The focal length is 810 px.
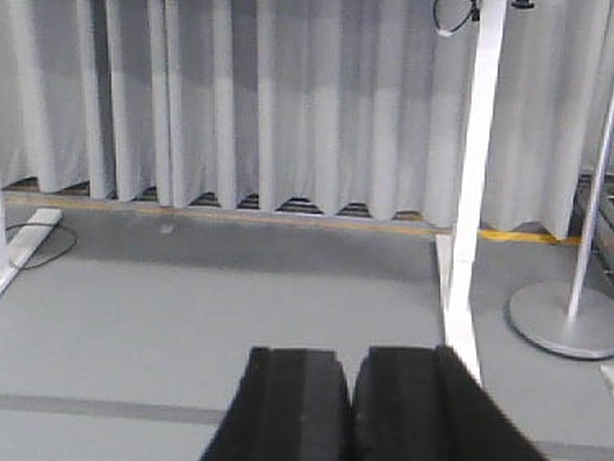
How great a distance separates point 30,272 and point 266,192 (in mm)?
617

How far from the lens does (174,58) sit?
79.69 inches

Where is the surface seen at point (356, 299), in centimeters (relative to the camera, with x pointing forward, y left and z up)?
(188.4, -11.4, -16.2)

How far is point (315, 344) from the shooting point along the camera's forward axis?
1.66m

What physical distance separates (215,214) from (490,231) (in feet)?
2.47

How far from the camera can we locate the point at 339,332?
1.76m

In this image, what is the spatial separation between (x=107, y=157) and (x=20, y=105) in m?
0.27

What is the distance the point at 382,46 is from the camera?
6.508ft

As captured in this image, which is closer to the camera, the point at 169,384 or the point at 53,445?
the point at 53,445

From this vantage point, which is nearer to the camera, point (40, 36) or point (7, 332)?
point (7, 332)

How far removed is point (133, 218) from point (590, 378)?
1240mm

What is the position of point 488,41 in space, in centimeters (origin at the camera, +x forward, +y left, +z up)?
(149.2, -34.1, 35.6)

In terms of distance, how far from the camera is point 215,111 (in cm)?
211.9

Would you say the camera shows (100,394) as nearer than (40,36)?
Yes

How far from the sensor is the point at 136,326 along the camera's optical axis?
176.6 cm

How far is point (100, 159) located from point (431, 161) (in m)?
0.88

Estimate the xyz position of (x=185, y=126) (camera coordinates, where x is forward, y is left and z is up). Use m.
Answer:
(2.133, 0.318, 0.274)

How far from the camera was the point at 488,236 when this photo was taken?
2.17 meters

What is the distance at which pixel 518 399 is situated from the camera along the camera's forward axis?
1.57 metres

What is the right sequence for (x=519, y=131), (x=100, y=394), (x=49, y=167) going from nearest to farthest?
(x=100, y=394)
(x=519, y=131)
(x=49, y=167)

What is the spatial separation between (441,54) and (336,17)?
0.904ft

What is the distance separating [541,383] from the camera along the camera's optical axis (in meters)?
1.62

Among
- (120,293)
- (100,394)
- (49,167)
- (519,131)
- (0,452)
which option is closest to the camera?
(0,452)
